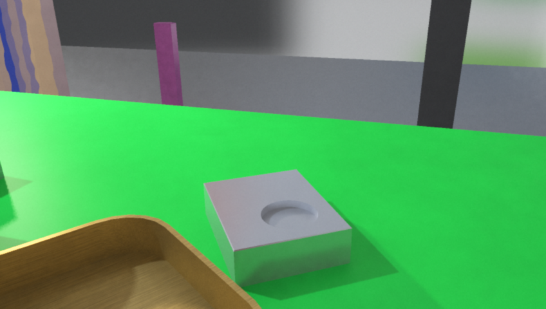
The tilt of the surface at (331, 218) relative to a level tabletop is 0°.
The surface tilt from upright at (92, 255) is 0°.
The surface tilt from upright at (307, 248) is 0°.
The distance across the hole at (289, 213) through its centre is 3 cm.
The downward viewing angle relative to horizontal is 22°.
